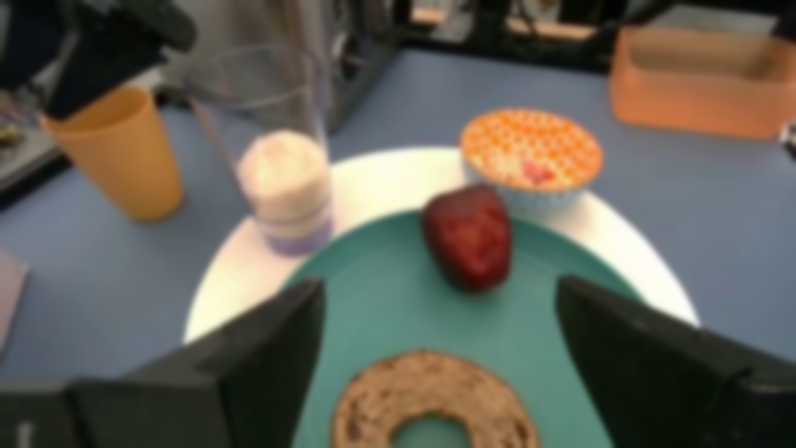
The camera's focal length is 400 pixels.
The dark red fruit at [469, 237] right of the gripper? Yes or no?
Yes
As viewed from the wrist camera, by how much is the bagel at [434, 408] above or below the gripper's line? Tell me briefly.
Should be 116 millimetres down.
